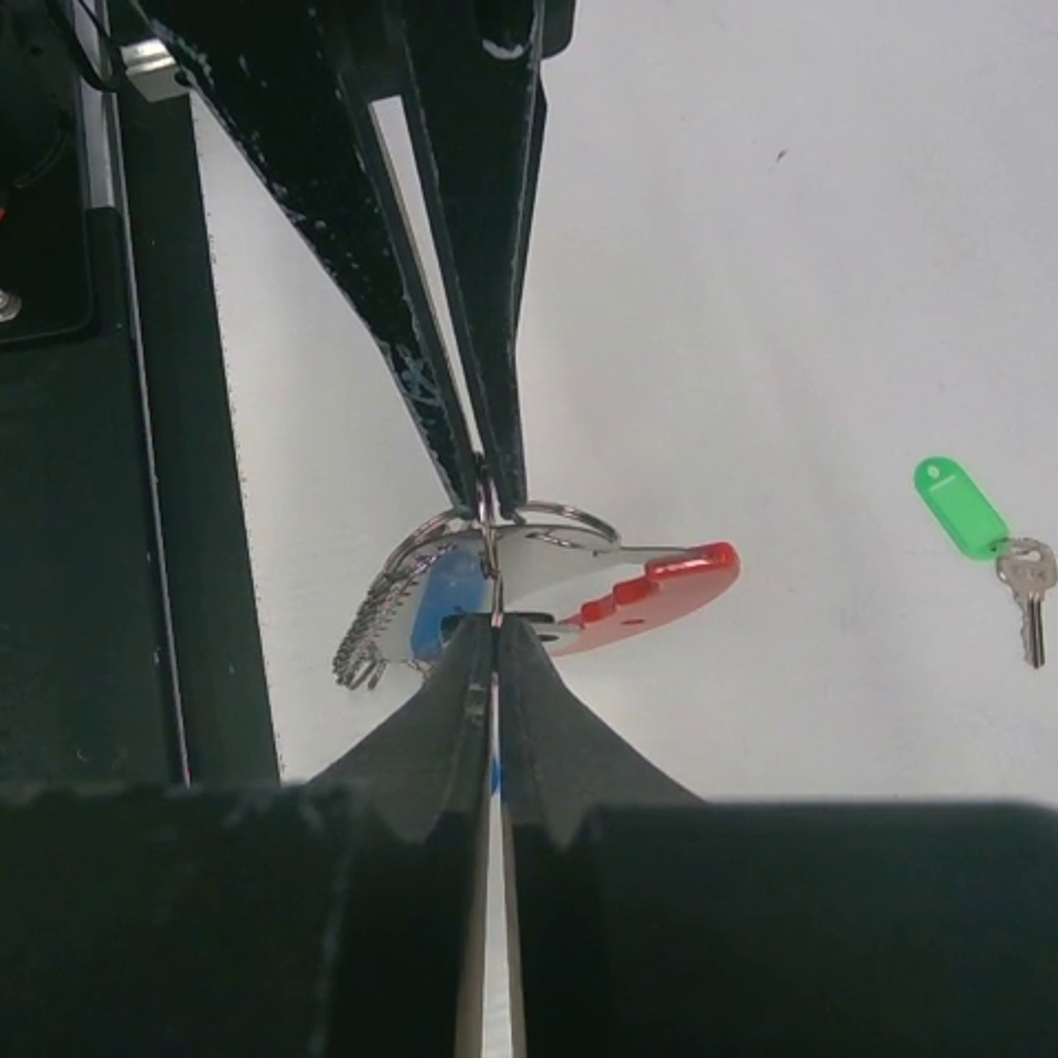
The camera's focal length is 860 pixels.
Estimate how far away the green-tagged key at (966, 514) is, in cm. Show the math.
Actual size ~ 4.7 cm
Edge pixels: (926, 461), (996, 554)
Size in pixels = sqrt((996 - 926)**2 + (554 - 461)**2) = 116 px
Distance = focal length * actual size / size in pixels = 860 * 4.7 / 116 = 34.8 cm
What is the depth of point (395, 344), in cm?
12.8
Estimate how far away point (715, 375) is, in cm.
37.2
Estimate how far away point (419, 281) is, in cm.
12.4
